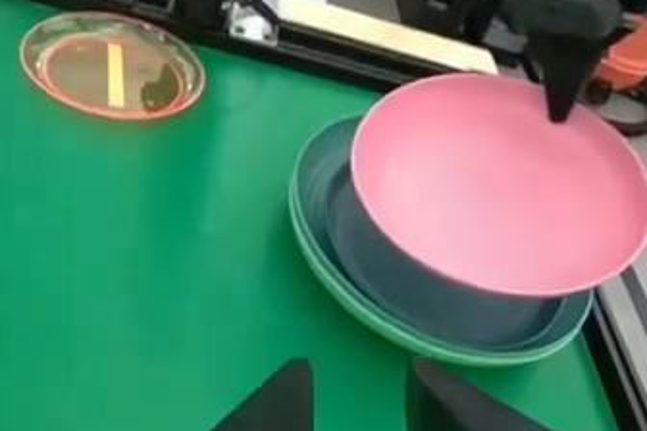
Tell me if the pink plate near [505, 193] would slide into a 24 cm opening without touching the sides.
Yep
